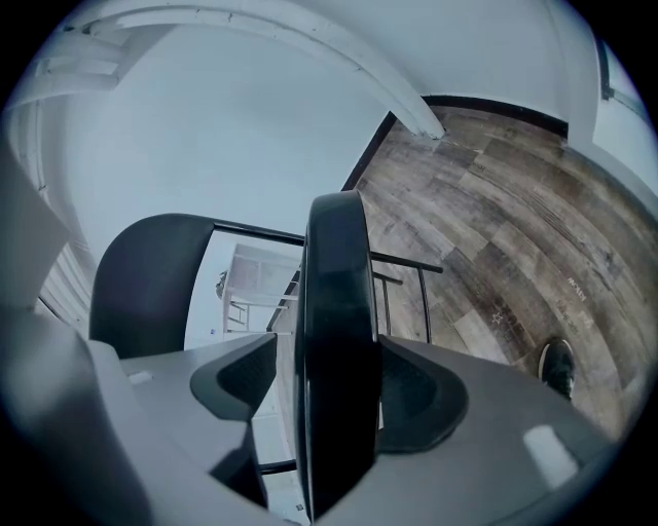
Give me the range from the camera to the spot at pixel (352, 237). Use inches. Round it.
about 5in

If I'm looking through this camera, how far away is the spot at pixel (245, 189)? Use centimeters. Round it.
about 101cm

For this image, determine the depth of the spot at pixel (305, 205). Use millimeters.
about 1236mm

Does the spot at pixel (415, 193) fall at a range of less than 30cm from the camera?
no

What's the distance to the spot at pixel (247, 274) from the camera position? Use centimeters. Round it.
about 122cm

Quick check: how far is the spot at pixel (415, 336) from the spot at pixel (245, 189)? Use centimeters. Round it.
about 139cm

